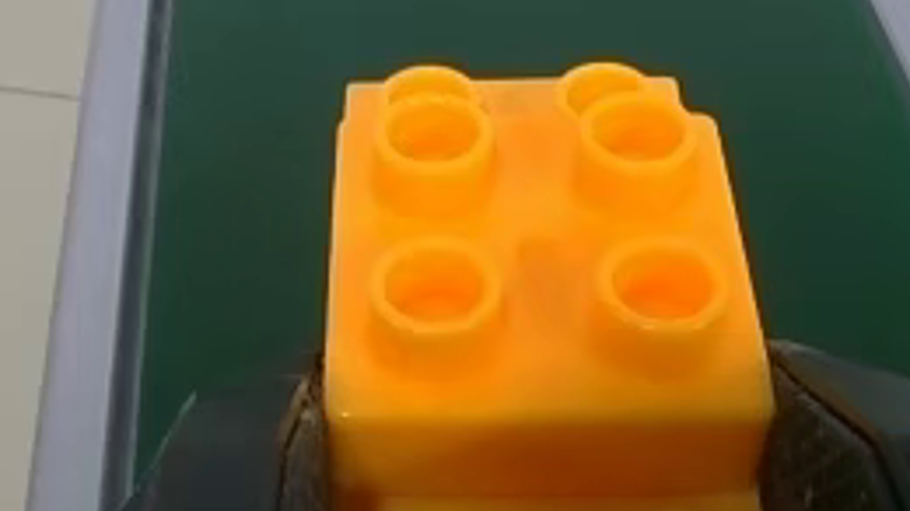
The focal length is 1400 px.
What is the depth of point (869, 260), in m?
0.121
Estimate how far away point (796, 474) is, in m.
0.091
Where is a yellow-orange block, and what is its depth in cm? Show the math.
Pixel: (537, 383)
Opposite edges: (327, 419), (771, 410)
Size in the image = √((771 - 327)² + (419 - 410)²) = 444 px
Physical size ≈ 3.0 cm
Distance = focal length · physical size / size in the image = 1400 · 3.0 / 444 = 9.5 cm
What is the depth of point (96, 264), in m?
0.116
